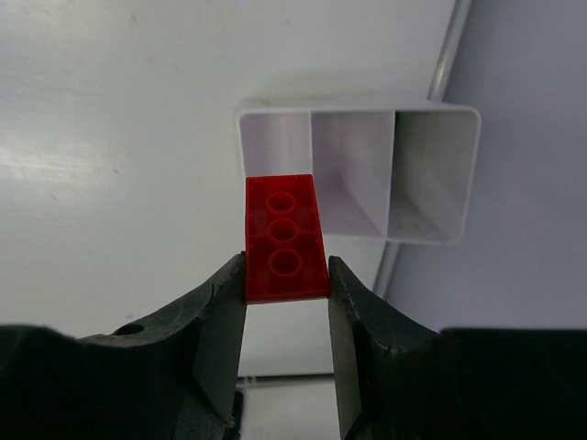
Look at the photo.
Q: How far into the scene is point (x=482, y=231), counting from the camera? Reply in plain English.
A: Its depth is about 12.9 in.
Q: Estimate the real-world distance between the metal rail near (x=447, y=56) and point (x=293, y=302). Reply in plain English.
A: Close to 11.9 in.
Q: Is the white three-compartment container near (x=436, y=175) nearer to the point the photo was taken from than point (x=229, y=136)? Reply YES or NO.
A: YES.
